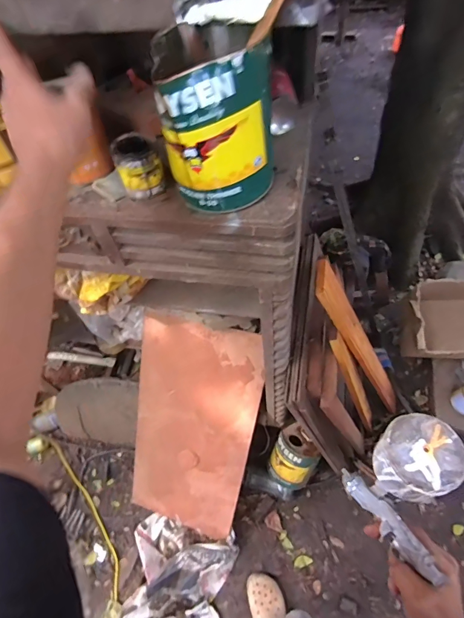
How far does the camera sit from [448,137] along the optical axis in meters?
1.334

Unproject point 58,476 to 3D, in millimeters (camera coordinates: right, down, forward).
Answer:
(-705, 680, 1497)

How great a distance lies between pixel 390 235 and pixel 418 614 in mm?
1554

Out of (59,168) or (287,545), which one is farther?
(287,545)

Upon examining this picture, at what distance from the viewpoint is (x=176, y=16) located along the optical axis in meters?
0.492

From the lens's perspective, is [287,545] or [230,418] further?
[287,545]

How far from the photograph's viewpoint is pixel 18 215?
320 millimetres

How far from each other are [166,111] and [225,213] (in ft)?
0.555

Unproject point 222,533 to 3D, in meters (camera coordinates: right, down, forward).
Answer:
(-0.036, 0.803, 1.320)

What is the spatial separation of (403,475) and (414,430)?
49 mm

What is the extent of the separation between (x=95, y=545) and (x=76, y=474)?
0.271 metres

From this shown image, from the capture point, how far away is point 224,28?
487 mm

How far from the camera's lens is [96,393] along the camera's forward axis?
1.322 meters

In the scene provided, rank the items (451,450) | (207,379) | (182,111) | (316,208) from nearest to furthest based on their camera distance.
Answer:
(451,450), (182,111), (207,379), (316,208)

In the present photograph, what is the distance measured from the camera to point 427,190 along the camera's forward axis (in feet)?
5.170

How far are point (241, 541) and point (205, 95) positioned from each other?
4.690 feet

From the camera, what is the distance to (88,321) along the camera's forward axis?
110.6cm

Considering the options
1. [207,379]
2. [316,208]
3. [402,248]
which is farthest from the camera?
[316,208]

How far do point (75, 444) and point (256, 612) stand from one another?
0.920 metres

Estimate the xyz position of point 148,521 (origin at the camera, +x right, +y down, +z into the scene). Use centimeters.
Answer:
(-32.0, 81.5, 141.2)

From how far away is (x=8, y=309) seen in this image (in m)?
0.292

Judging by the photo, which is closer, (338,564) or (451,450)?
(451,450)

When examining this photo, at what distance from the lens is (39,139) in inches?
13.67
